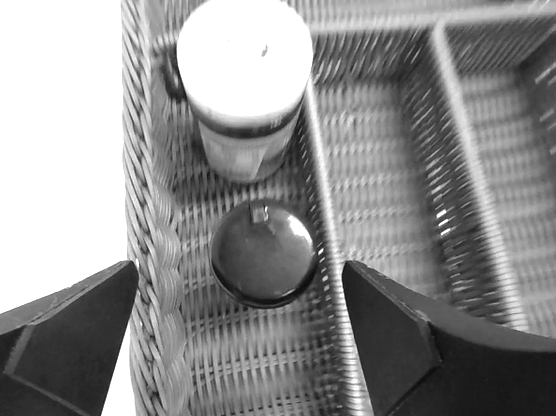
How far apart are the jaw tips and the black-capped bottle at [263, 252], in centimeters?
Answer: roughly 2.0 cm
